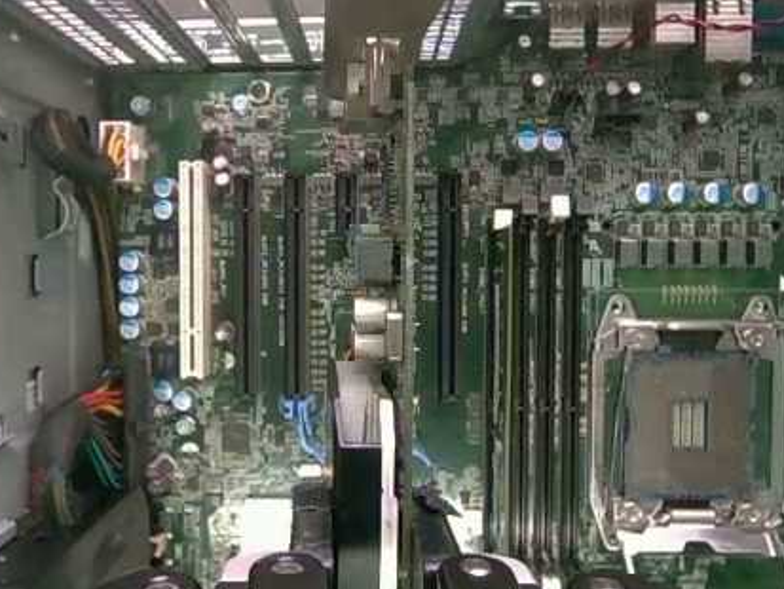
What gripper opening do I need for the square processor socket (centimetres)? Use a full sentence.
To grasp the square processor socket, the gripper must open about 5 cm.
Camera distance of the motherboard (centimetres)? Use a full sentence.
From the look of it, the motherboard is 30 cm from the camera.
